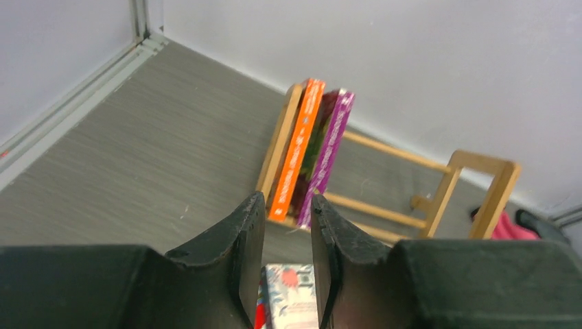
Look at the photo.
> Which way to the purple book located at (338, 99) from the tool tip, left or right?
right
> whats the distance gripper tips -> the pale floral book located at (287, 277)
Use m. Leave out the unit.
0.322
> 0.12 meters forward along the gripper axis — would that still leave it short of the purple book located at (338, 99)?
yes
